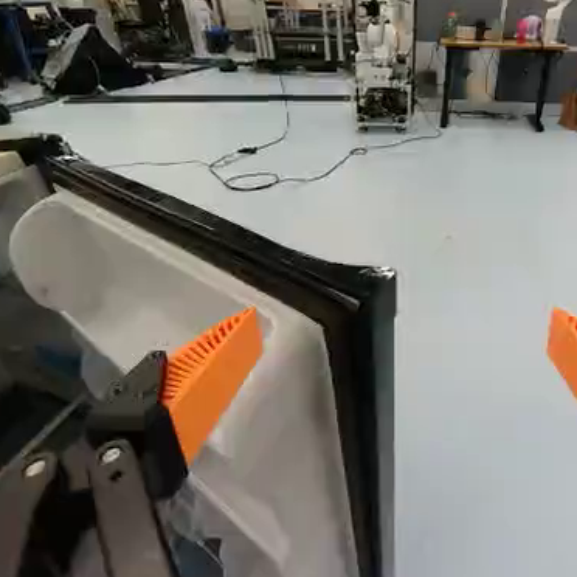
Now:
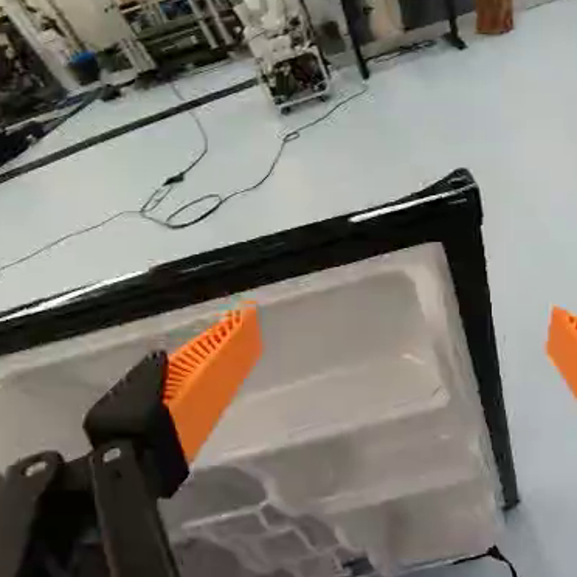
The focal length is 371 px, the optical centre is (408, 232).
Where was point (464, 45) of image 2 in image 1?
[542, 129]
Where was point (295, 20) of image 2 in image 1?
[401, 59]
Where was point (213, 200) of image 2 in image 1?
[271, 178]
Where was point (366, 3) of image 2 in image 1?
[468, 66]
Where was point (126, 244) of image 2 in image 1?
[185, 187]
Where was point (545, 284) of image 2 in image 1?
[528, 358]
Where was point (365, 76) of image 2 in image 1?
[443, 125]
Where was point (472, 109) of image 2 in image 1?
[526, 184]
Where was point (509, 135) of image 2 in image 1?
[551, 218]
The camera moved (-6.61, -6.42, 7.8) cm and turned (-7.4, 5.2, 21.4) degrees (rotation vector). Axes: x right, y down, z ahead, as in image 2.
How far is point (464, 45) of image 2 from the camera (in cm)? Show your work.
Match in image 1: (542, 129)
Lens distortion: small
With the camera's turn undone = (542, 129) rotated by (7.4, -5.2, -21.4) degrees = (455, 42)
Disparity in x = 455 - 464 = -9 px, too small to triangulate
Depth by eye ≈ 328.2 cm
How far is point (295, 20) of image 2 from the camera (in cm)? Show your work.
Match in image 1: (401, 59)
Lens distortion: small
With the camera's turn undone = (401, 59) rotated by (7.4, -5.2, -21.4) degrees = (289, 17)
Disparity in x = 289 - 295 = -6 px, too small to triangulate
Depth by eye ≈ 291.2 cm
